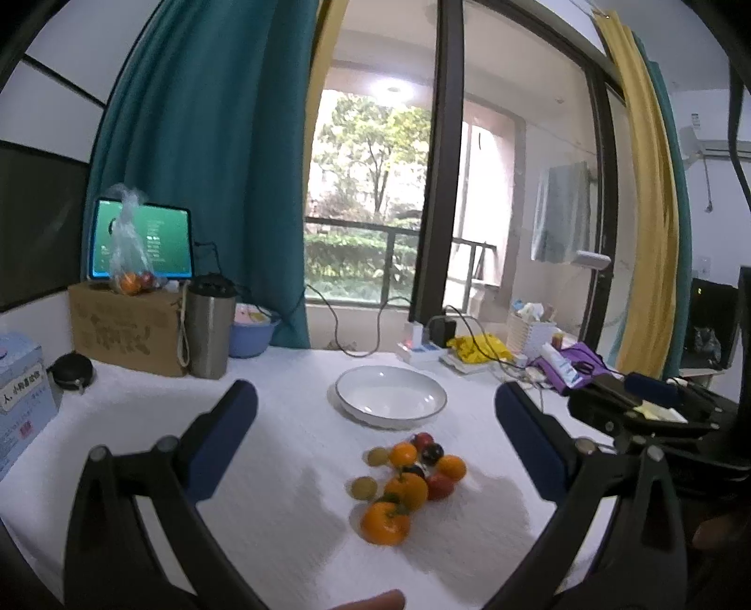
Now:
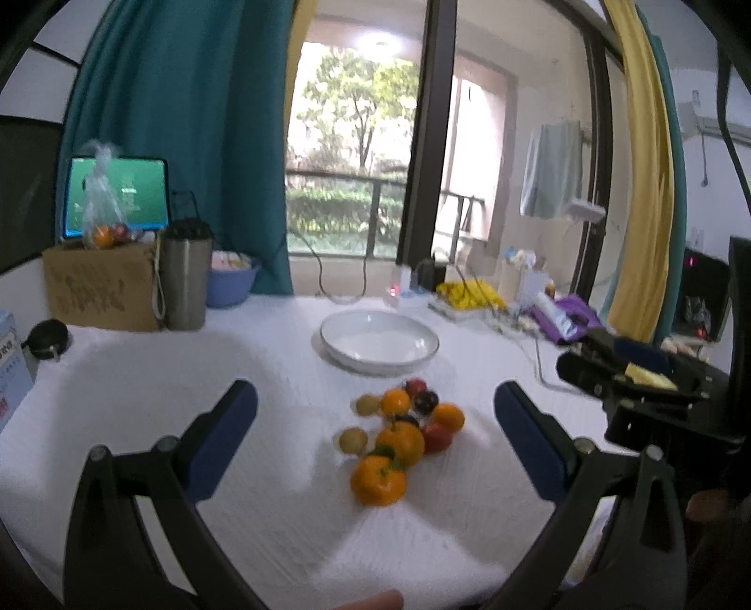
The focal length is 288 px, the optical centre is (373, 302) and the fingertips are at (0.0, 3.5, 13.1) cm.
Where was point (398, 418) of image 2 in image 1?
[405, 469]
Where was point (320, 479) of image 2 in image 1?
[332, 519]
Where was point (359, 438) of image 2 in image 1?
[370, 486]
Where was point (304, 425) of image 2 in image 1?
[319, 472]
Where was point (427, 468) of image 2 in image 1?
[430, 512]
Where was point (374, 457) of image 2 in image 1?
[382, 503]
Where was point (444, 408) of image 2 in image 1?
[448, 460]
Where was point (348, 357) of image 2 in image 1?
[362, 412]
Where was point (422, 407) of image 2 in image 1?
[428, 459]
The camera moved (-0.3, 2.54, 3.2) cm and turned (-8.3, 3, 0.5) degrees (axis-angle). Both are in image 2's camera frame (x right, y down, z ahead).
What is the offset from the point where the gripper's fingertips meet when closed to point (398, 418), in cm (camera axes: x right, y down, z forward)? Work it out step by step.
In image 1: (405, 469)
Lens distortion: too large to triangulate
Depth by eye ≈ 26.9 cm
Right of the camera ≈ 2.5 cm
Down from the camera ≈ 11.5 cm
Offset = (right, down, depth) − fingertips = (2.5, 11.5, 26.9) − (0.0, 3.5, 13.1) = (2.5, 8.0, 13.8) cm
Would the fingertips close on that exact spot? no
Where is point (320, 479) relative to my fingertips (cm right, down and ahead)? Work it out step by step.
In image 1: (332, 519)
Lens distortion: too large to triangulate
Depth by eye ≈ 20.5 cm
Right of the camera ≈ -4.4 cm
Down from the camera ≈ 14.8 cm
Offset = (right, down, depth) − fingertips = (-4.4, 14.8, 20.5) − (0.0, 3.5, 13.1) = (-4.4, 11.3, 7.4) cm
Would the fingertips close on that exact spot? no
